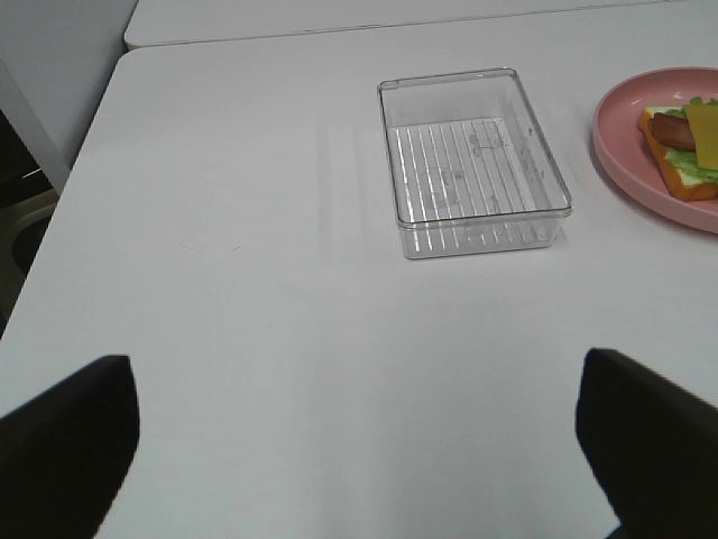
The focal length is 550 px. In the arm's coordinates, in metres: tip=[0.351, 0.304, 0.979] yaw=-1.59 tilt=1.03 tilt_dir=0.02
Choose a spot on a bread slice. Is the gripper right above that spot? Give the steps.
Bread slice: at (684, 185)
Where the gripper would land: below the picture
Offset right in the picture ≈ 0.256 m
Offset up in the picture ≈ 0.266 m
Picture right, in the arm's axes = (cos(yaw), sin(yaw)) = (cos(-1.59), sin(-1.59)) = (-0.019, -1.000)
Picture up, in the arm's axes = (-sin(yaw), cos(yaw)) = (1.000, -0.019)
Move = offset right * picture right + offset up * picture up = 0.256 * (-0.019, -1.000) + 0.266 * (1.000, -0.019) = (0.261, -0.261) m
New position = tip + move = (0.351, 0.304) + (0.261, -0.261) = (0.612, 0.043) m
Distance to move = sqrt(0.261^2 + (-0.261)^2) = 0.369 m
Lined up (within 0.02 m)? 0.369 >= 0.02, so no
